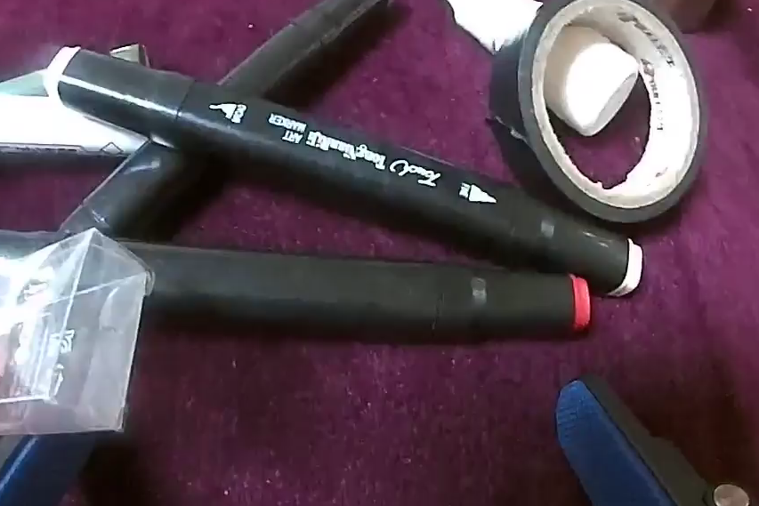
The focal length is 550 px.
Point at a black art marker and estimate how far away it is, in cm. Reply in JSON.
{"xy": [181, 110], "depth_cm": 11.1}
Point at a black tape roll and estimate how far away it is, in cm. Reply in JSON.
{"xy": [610, 10], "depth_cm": 11.6}
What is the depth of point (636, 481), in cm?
7.2
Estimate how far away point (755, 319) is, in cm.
11.4
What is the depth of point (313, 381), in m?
0.113
